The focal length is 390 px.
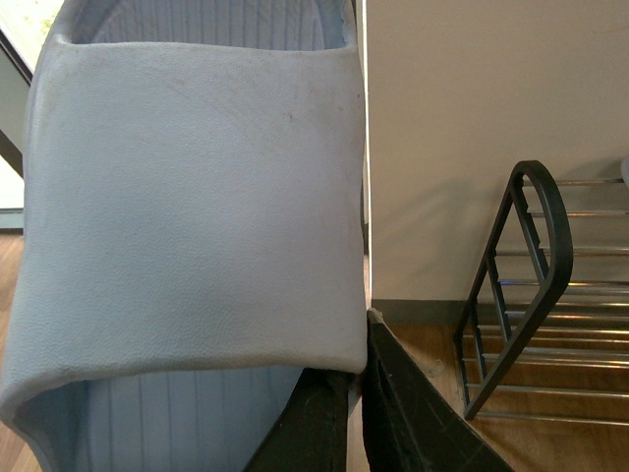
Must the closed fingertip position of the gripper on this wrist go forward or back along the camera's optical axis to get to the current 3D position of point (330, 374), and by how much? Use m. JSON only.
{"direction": "back", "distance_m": 0.032}

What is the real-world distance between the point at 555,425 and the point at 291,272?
0.84m

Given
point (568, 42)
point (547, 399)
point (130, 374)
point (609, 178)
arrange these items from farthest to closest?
point (547, 399) > point (609, 178) > point (568, 42) > point (130, 374)

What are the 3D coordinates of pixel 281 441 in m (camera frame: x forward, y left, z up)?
(0.059, 0.005, -0.030)

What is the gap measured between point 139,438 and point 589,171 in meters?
0.54

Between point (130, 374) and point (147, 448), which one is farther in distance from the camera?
point (147, 448)

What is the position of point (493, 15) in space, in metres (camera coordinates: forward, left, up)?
(0.350, -0.162, 0.203)

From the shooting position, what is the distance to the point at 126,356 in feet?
0.20

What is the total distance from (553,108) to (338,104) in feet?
1.39

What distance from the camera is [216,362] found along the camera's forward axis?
0.209ft

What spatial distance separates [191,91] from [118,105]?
0.56 inches

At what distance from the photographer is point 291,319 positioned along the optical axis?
0.07 meters

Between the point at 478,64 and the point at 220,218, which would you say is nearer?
the point at 220,218

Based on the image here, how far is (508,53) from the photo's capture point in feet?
1.22

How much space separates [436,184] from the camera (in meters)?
0.51

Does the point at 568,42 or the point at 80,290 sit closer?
the point at 80,290

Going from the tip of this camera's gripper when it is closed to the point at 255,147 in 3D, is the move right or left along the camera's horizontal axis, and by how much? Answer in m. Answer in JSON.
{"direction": "left", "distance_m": 0.020}

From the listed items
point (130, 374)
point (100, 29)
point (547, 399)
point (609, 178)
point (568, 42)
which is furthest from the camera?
point (547, 399)

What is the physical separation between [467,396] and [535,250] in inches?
17.72

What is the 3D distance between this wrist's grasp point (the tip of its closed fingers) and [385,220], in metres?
0.49

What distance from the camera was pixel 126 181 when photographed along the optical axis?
0.07 metres

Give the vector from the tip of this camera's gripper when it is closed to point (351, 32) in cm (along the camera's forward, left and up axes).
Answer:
(0.0, -0.1, 7.6)

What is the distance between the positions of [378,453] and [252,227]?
0.159 feet

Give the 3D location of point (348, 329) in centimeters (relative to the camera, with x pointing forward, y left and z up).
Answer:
(7.6, -0.7, -1.7)

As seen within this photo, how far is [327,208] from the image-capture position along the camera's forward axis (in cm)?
7.9

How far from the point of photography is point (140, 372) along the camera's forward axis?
0.06 m

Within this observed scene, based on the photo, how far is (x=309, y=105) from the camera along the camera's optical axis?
0.08 m
